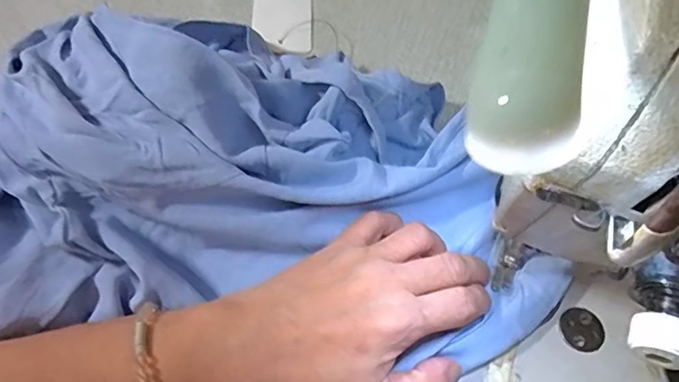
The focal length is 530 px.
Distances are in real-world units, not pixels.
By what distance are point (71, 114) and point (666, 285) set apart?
0.915 feet

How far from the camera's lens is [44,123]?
28.3 centimetres

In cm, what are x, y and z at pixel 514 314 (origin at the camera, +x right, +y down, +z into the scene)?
(9.4, 6.7, 28.6)

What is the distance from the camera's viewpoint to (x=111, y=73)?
0.986 ft

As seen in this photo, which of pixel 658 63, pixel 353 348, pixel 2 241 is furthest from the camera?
pixel 2 241

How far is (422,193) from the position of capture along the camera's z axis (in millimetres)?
321

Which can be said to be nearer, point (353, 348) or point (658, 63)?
point (658, 63)

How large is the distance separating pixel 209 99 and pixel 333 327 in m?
0.139

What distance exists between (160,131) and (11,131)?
3.49 inches

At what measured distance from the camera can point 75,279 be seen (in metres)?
0.286

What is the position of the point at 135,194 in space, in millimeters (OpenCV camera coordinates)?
(-111, 2, 287)

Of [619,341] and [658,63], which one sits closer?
[658,63]

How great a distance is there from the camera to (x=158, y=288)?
0.283m

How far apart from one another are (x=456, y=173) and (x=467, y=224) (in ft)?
0.106

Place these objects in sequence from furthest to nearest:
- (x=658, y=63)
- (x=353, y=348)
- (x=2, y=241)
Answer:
1. (x=2, y=241)
2. (x=353, y=348)
3. (x=658, y=63)

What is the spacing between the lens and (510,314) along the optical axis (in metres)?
0.287

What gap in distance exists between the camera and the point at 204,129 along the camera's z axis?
285 millimetres

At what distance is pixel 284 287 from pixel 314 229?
45 millimetres

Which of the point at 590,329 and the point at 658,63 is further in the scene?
the point at 590,329

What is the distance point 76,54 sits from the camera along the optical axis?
1.064 ft

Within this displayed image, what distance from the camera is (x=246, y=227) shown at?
0.971ft

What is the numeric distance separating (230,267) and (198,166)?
67mm

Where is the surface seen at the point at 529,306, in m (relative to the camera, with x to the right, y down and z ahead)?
(0.103, 0.063, 0.289)
